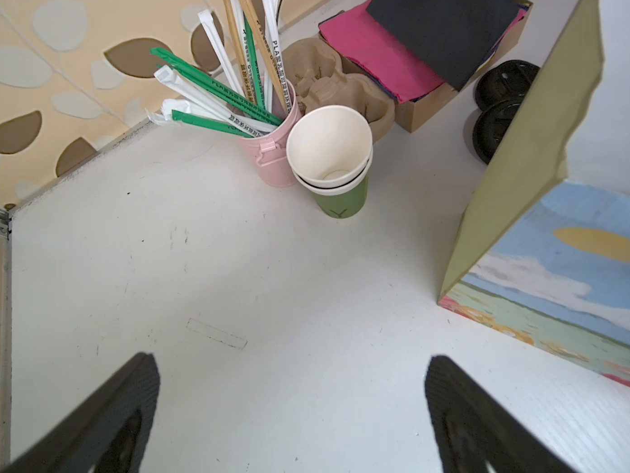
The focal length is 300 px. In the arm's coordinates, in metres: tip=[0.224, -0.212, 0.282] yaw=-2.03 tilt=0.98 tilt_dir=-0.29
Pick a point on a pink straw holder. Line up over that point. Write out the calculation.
Pink straw holder: at (267, 155)
Where the gripper would land: (349, 376)
Error right in the picture ≈ -0.074 m
Error up in the picture ≈ 0.226 m
Picture right, in the arm's axes = (cos(yaw), sin(yaw)) = (cos(-2.03), sin(-2.03)) = (-0.443, -0.896)
Picture up, in the arm's axes = (-sin(yaw), cos(yaw)) = (0.896, -0.443)
Move = error right × picture right + error up × picture up = -0.074 × (-0.443, -0.896) + 0.226 × (0.896, -0.443) = (0.235, -0.034) m
New position = tip + move = (0.224, -0.212) + (0.235, -0.034) = (0.459, -0.246) m
Length of the move = √(0.235² + (-0.034)²) = 0.237 m
Already lined up (within 0.02 m)? 0.237 ≥ 0.02, so no
